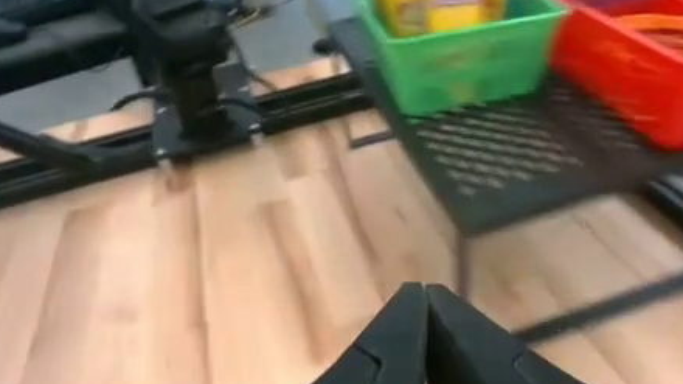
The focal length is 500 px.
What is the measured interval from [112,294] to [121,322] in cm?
3.8

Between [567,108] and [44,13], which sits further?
[44,13]

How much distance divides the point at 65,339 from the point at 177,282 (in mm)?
93

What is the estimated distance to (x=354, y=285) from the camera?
1.323ft

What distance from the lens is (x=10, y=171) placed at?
0.611m

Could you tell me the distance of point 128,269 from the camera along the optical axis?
466 mm

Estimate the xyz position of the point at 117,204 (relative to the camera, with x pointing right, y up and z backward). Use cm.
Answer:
(-23.5, -1.4, -55.2)

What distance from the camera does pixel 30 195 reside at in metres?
0.584

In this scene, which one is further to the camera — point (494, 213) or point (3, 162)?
point (3, 162)

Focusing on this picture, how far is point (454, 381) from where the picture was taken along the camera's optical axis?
0.074 meters

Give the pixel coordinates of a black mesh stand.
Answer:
(542, 151)

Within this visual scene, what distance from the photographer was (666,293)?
34.3cm

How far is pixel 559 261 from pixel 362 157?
239mm

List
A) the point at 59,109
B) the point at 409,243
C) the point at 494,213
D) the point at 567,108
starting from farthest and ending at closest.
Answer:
the point at 59,109 > the point at 409,243 > the point at 567,108 > the point at 494,213

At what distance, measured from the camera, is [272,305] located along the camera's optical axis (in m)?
0.402

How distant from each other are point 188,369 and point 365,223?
19.1 centimetres

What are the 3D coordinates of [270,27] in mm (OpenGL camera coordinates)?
(-469, 1116, -3532)

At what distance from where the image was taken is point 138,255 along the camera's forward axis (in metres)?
0.480

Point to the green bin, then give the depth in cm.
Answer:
(457, 72), 30.4 cm
